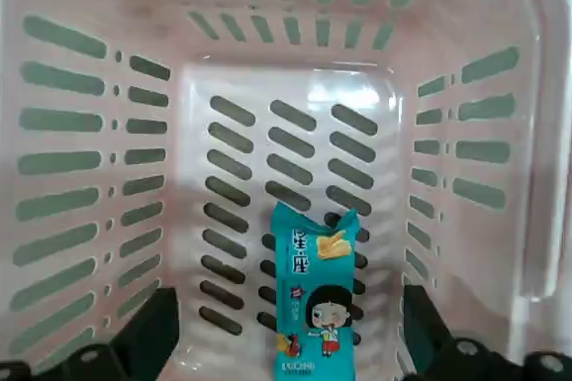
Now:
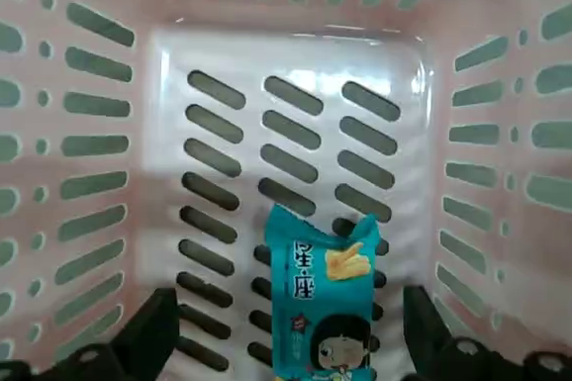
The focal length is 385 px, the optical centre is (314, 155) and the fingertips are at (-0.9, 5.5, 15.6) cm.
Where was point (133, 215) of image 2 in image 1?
[168, 209]
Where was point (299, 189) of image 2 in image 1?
[298, 189]
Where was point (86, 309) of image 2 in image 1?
[137, 279]
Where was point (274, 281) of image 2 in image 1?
[278, 261]
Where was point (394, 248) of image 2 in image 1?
[373, 236]
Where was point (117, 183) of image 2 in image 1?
[158, 184]
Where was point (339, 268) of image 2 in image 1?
[327, 250]
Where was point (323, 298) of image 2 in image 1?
[315, 272]
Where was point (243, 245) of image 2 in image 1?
[253, 234]
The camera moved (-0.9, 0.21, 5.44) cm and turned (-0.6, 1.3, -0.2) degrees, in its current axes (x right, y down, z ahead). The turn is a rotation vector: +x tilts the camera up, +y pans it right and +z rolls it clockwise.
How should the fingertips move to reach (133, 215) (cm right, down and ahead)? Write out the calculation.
In image 1: (168, 209)
Lens distortion: small
Corrected for the turn = (168, 209) rotated by (0.6, -1.3, 0.2) degrees = (158, 205)
Shift in x = 158 - 133 = 25 px
Pixels from centre = 158 - 314 = -156 px
Depth = (focal length * move right - pixels from centre * move ahead) / shift = (385 * (-0.9) - (-156) * 5.44) / 25 = (-346.5 - (-848.64)) / 25 = 502.14 / 25 = 20.1 cm
Right of the camera ~ -9.6 cm
Down from the camera ~ 3.2 cm
Offset = (right, down, depth) - fingertips = (-9.6, 3.2, 20.1) - (-0.9, 5.5, 15.6) = (-8.7, -2.3, 4.5) cm
Between the fingers? no
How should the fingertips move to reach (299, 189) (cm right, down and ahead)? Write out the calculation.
In image 1: (298, 189)
Lens distortion: small
Corrected for the turn = (298, 189) rotated by (0.6, -1.3, 0.2) degrees = (289, 185)
Shift in x = 289 - 299 = -10 px
Pixels from centre = 289 - 314 = -25 px
Depth = (focal length * move right - pixels from centre * move ahead) / shift = (385 * (-0.9) - (-25) * 5.44) / (-10) = (-346.5 - (-136)) / (-10) = -210.5 / (-10) = 21.1 cm
Right of the camera = (x - centre x) * depth / focal length = (299 - 314) * 21.1 / 385 = -0.8 cm
Down from the camera = (y - centre y) * depth / focal length = (189 - 155) * 21.1 / 385 = 1.9 cm
Offset = (right, down, depth) - fingertips = (-0.8, 1.9, 21.1) - (-0.9, 5.5, 15.6) = (0.1, -3.6, 5.5) cm
Between the fingers? no
